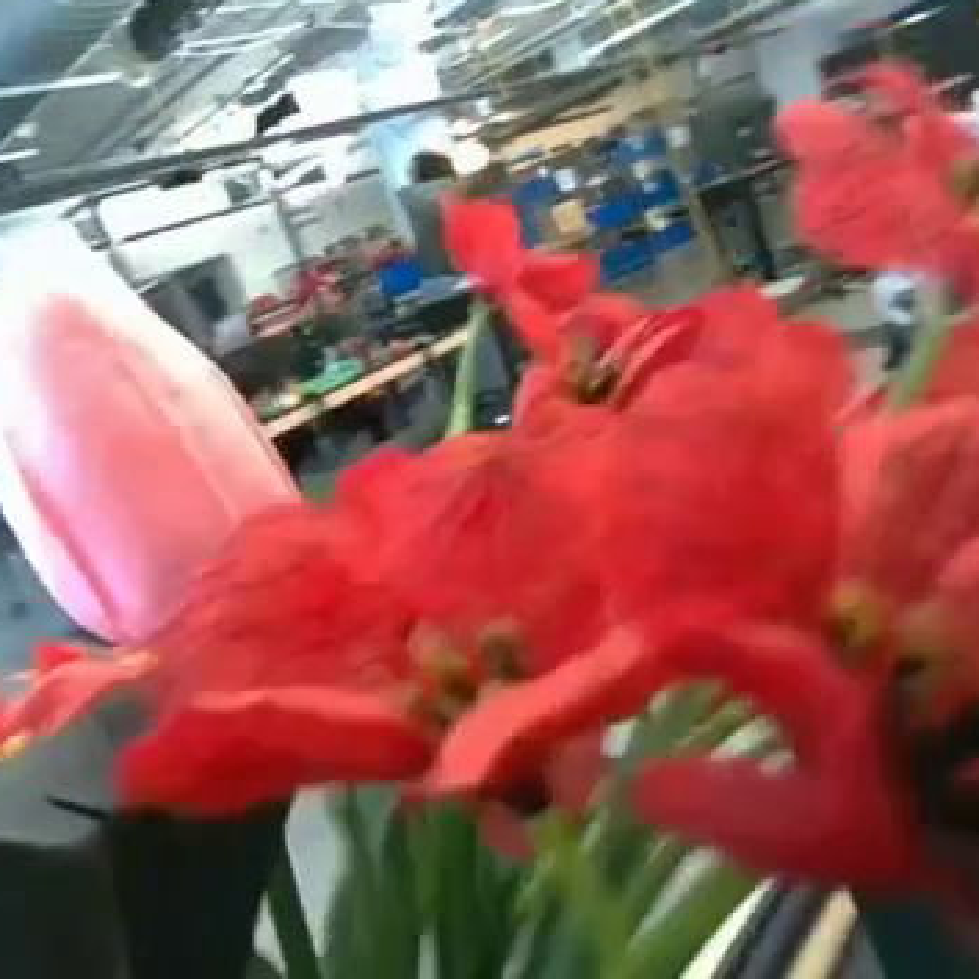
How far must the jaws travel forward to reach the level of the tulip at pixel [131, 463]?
Approximately 1.8 cm.
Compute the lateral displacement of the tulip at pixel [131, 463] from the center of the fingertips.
Left 5.6 cm.
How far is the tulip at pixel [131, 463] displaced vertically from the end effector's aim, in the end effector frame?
Up 1.7 cm.
